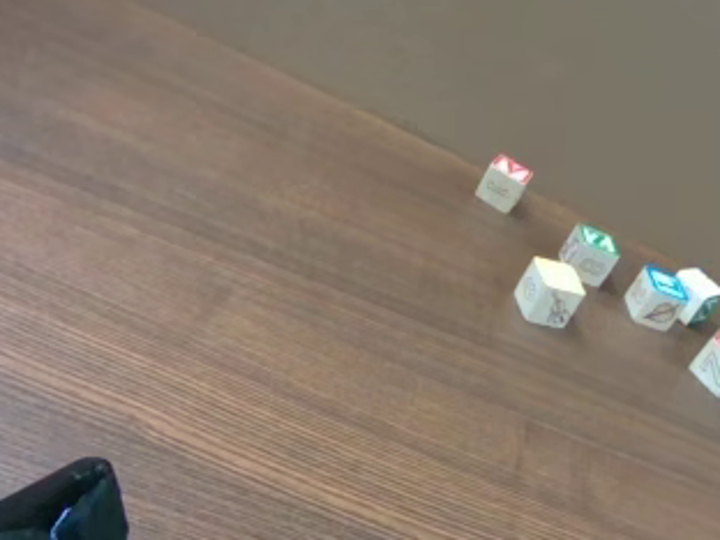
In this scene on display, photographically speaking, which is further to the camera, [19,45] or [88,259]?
[19,45]

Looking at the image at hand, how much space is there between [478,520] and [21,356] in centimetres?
19.3

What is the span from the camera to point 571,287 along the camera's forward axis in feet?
1.474

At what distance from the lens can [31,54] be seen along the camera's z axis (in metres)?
0.492

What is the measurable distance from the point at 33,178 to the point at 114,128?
75mm

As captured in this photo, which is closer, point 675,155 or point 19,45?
point 19,45

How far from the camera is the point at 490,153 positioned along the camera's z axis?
0.615m

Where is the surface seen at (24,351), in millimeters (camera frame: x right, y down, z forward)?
(-126, 31, 315)

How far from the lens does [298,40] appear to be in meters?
0.606

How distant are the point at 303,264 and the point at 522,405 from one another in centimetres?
14.1

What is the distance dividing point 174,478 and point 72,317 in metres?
0.089

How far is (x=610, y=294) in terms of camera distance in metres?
0.526

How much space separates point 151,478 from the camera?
28.8cm

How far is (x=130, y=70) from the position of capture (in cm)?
52.4

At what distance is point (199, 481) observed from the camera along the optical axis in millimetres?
294

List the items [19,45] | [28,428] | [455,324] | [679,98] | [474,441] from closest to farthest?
[28,428], [474,441], [455,324], [19,45], [679,98]

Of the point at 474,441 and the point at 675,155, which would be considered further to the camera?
the point at 675,155

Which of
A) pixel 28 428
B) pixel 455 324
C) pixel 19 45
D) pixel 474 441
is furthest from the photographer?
pixel 19 45

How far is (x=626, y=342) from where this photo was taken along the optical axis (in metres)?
0.479

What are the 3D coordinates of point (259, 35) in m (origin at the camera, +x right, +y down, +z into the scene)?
(-0.078, -0.187, 0.612)

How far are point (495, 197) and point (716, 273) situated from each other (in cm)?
22.6

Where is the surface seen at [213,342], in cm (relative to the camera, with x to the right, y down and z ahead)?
(-6.3, 3.2, 35.2)

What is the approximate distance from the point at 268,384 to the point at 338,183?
0.196 m
